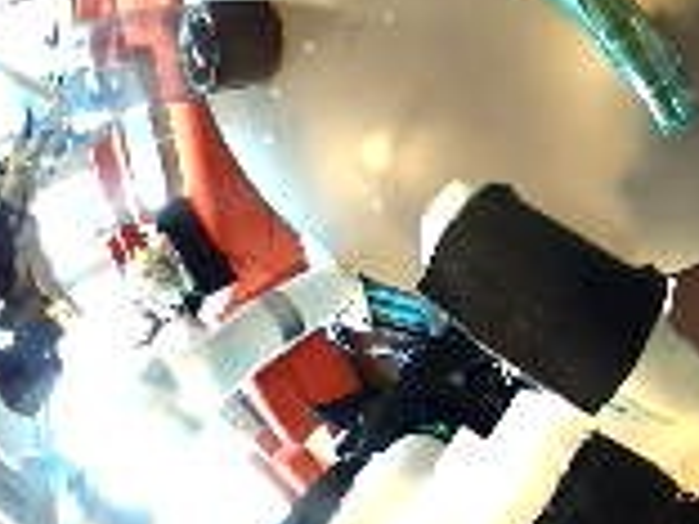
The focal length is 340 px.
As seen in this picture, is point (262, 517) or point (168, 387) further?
point (262, 517)

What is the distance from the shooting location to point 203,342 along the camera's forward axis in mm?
462

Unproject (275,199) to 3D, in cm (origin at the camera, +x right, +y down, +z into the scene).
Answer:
(-12.0, -10.0, 54.6)

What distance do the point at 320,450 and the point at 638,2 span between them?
2848 mm

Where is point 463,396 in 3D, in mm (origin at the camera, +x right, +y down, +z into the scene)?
(168, 207, 471)

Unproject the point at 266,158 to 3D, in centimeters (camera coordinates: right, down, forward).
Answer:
(-13.1, -15.8, 51.9)

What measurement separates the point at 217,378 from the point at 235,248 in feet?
2.759

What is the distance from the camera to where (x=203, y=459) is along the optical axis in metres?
3.320

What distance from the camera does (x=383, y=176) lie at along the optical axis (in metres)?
0.369

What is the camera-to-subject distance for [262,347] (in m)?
0.496

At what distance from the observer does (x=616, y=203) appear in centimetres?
20.5

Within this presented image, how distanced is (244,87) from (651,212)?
1.570 ft

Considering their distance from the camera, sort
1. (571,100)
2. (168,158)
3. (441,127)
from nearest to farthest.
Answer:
(571,100)
(441,127)
(168,158)

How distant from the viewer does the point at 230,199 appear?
1125 mm

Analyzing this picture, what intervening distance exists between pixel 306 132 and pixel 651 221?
39.4 centimetres

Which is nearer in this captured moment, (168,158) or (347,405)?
(347,405)

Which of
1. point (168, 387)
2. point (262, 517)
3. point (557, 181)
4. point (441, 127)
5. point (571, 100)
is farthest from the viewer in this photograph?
point (262, 517)

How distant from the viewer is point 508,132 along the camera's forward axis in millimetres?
248

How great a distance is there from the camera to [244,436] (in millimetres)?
3575

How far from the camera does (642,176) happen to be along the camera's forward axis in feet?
0.598

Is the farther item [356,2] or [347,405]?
[347,405]

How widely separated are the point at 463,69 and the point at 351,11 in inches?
5.69

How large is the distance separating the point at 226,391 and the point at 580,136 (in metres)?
0.517
